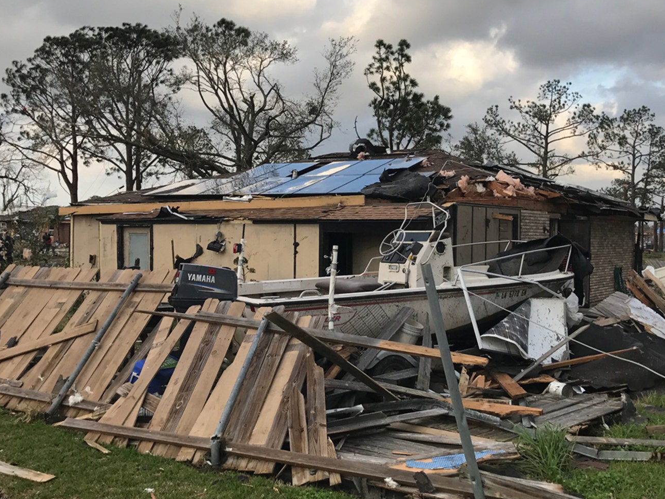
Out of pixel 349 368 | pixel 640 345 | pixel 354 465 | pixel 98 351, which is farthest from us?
pixel 640 345

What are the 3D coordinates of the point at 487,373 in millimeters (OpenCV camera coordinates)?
(1823, 1461, 7124)

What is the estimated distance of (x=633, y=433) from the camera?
536cm

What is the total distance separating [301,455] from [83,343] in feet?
10.1

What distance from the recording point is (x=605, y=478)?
14.0 ft

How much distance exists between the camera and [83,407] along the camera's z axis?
232 inches

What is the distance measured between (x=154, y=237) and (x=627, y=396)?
978cm

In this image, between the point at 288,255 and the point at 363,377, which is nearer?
the point at 363,377

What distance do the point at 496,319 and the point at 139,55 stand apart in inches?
1013

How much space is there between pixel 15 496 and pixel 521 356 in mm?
5625

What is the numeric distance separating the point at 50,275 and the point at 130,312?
1.54 m

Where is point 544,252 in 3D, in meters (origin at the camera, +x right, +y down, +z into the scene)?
(3.33, 0.04, 9.48)

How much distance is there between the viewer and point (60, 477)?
4.68 meters

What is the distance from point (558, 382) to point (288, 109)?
23549 mm

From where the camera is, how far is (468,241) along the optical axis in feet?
34.7

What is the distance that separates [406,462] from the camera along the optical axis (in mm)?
4528

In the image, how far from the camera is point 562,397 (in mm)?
6564

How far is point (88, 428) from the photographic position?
548 cm

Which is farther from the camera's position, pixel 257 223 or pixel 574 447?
pixel 257 223

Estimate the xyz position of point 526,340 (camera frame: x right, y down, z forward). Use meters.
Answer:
(2.47, 1.16, 7.69)

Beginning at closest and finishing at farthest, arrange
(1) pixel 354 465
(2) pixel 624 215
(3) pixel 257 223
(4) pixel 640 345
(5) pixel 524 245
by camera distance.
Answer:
(1) pixel 354 465
(4) pixel 640 345
(5) pixel 524 245
(3) pixel 257 223
(2) pixel 624 215

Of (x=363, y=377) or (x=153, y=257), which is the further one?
(x=153, y=257)

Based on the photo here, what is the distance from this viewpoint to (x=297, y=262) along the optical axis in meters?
11.1
